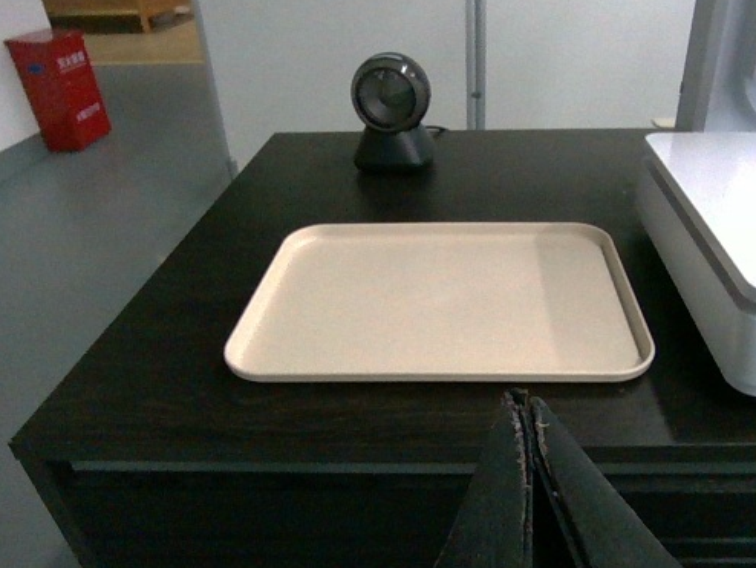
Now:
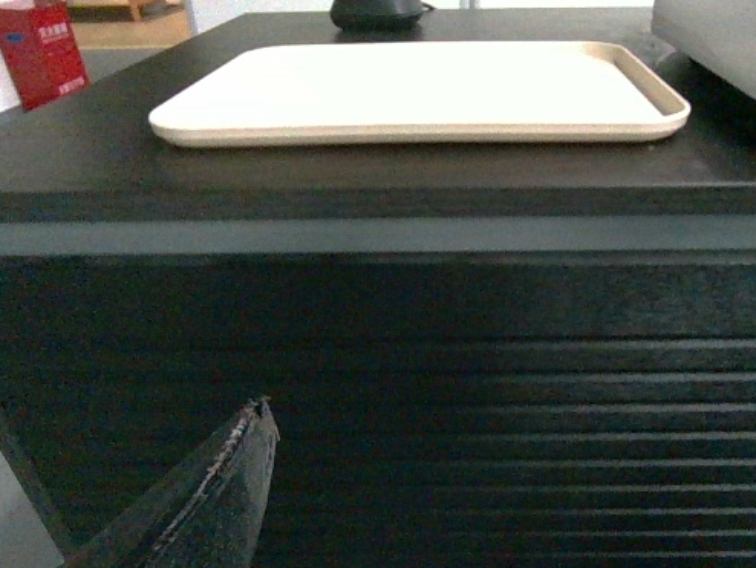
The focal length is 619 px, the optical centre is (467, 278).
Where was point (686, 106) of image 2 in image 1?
[652, 348]
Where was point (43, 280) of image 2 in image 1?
[146, 496]
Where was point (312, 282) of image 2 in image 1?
[357, 505]
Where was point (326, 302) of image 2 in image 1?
[367, 517]
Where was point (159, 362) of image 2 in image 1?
[234, 550]
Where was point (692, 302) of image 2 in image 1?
[650, 520]
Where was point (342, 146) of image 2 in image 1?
[376, 378]
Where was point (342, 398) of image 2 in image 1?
out of view
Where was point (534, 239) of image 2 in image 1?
hidden
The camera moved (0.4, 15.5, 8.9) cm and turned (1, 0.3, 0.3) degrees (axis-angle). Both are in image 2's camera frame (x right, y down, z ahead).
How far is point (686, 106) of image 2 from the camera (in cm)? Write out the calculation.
Same point in image 1: (652, 348)
Lens distortion: small
Without the rotation = (652, 348) rotated by (-1, -0.3, -0.3) degrees = (649, 358)
Parallax in y = 358 - 106 = 252 px
Pixels from centre = 358 - 278 = 80 px
Depth = (focal length · move down - pixels from centre · move ahead) / parallax = (619 · 15.5 - 80 · 8.9) / 252 = (9594.5 - 712) / 252 = 8882.5 / 252 = 35.2 cm
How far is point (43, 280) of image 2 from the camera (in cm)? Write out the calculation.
Same point in image 1: (146, 496)
Lens distortion: small
Without the rotation = (146, 496) rotated by (-1, -0.3, -0.3) degrees = (141, 511)
Parallax in y = 511 - 280 = 231 px
Pixels from centre = 511 - 278 = 233 px
Depth = (focal length · move down - pixels from centre · move ahead) / parallax = (619 · 15.5 - 233 · 8.9) / 231 = (9594.5 - 2073.7) / 231 = 7520.8 / 231 = 32.6 cm
